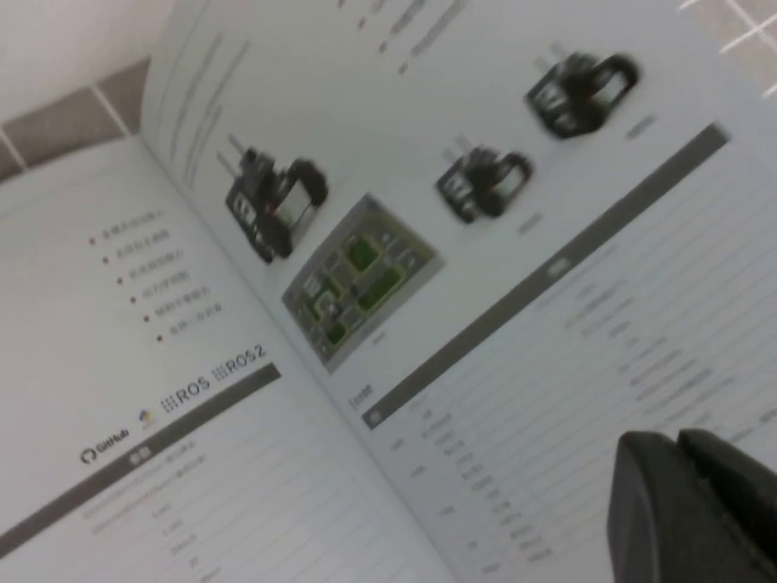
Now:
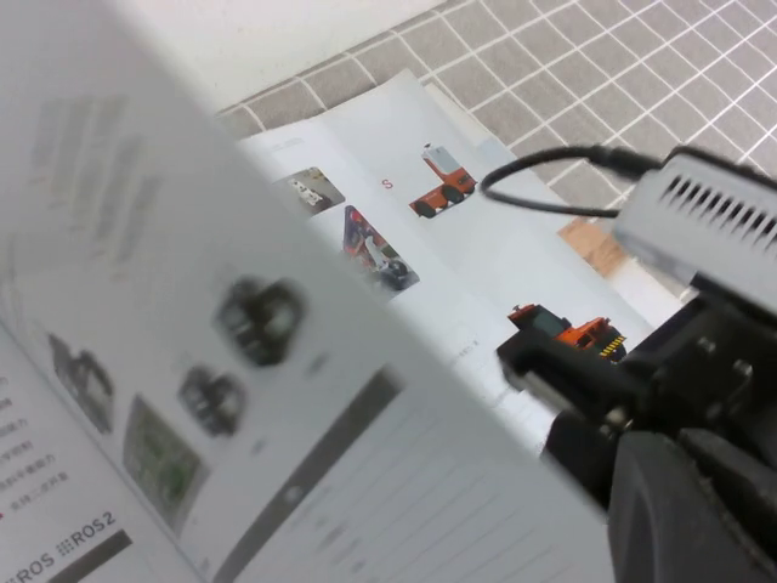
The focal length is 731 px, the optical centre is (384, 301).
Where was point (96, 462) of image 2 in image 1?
[247, 298]
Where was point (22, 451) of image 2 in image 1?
[179, 280]
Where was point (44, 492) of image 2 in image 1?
[200, 321]
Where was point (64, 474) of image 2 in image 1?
[219, 306]
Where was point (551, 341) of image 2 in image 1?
moved
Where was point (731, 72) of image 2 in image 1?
out of view
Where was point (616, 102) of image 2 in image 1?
out of view
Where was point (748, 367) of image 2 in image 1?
out of view
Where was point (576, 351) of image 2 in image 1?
moved
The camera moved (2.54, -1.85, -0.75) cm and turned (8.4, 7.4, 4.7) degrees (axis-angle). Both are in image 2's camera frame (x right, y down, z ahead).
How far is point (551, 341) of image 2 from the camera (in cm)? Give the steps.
Same point in image 1: it moved, so can't triangulate
Depth by eye ≈ 26.9 cm
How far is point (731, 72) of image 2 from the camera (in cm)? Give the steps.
Same point in image 1: out of view, so can't triangulate
Depth by eye ≈ 67.7 cm
